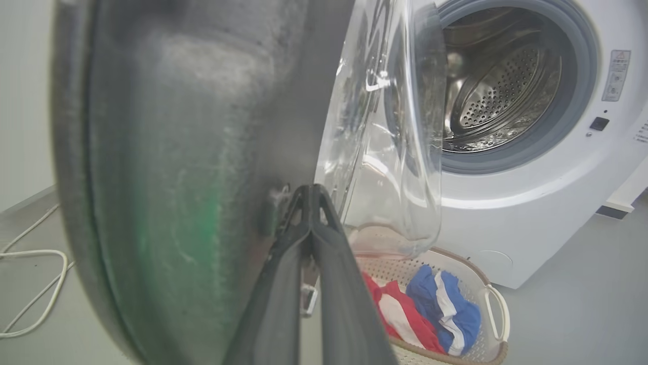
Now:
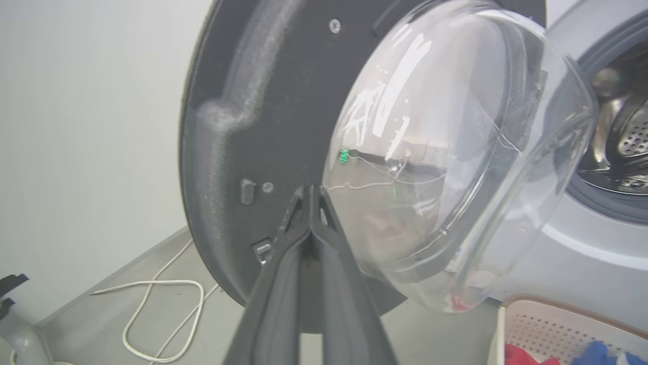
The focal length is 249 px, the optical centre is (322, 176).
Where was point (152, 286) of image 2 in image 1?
[1, 258]
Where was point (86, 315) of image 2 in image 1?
out of view
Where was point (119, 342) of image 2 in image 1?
out of view
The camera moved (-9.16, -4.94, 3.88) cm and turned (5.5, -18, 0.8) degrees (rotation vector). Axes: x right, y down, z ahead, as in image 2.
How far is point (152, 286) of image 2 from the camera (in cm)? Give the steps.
In image 1: (1, 258)
Lens distortion: too large to triangulate
Depth: about 77.2 cm
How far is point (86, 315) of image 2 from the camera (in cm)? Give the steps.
In image 1: out of view, so can't triangulate
Depth: about 70.4 cm
